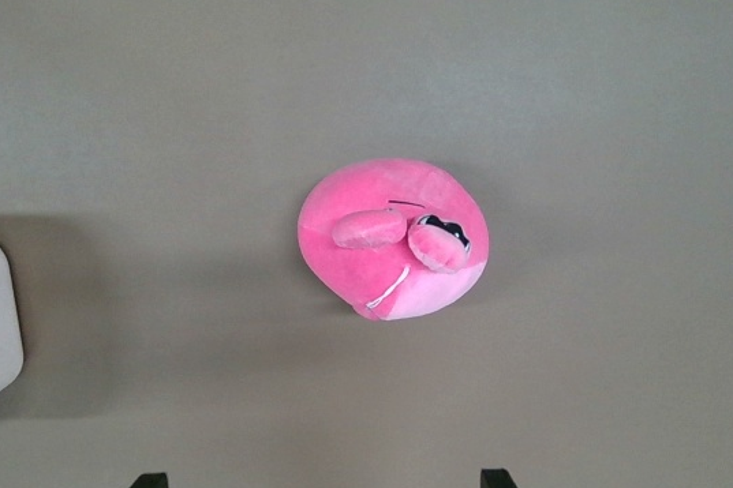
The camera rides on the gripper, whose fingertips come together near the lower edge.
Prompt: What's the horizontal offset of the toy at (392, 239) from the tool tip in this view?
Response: Around 3.9 centimeters right.

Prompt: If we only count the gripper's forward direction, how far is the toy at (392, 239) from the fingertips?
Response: The toy at (392, 239) is 27.3 centimeters ahead.

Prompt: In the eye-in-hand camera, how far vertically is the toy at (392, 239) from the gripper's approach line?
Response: Offset is 6.8 centimeters up.

